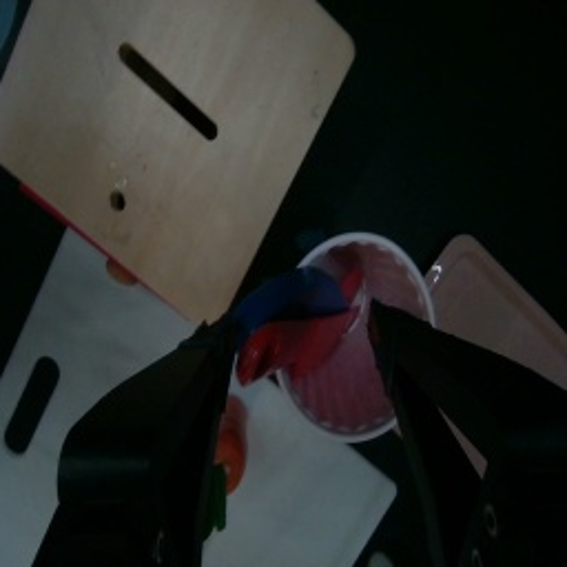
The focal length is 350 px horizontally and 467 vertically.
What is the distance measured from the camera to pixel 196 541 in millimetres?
99

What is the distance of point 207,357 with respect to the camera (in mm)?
107

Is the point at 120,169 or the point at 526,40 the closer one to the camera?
the point at 120,169

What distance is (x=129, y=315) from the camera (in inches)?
12.67

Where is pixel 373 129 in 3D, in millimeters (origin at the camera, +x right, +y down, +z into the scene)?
(79, -103, 313)

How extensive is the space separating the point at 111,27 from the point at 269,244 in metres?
0.174

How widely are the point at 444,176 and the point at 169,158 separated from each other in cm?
24.7

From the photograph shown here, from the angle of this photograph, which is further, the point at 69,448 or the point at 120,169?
the point at 120,169

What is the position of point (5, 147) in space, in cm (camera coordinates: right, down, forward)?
(-15.5, -5.6, 19.1)

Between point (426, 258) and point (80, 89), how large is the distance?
0.950 ft

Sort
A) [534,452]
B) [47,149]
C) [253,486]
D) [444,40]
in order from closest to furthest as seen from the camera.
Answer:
[534,452] < [47,149] < [444,40] < [253,486]

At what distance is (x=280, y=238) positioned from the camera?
0.320m

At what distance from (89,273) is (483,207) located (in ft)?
1.211

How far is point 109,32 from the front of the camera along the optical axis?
7.34 inches

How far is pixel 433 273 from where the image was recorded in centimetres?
32.5

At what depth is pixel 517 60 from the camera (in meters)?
0.311

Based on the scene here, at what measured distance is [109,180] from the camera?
0.196 meters

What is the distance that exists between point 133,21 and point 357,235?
0.503 feet

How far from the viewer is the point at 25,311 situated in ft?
1.045

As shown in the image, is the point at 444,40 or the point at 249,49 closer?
the point at 249,49

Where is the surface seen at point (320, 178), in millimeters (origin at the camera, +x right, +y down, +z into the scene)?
(31, -70, 316)

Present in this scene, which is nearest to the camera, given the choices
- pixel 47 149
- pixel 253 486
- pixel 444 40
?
pixel 47 149

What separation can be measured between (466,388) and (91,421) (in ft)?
0.279
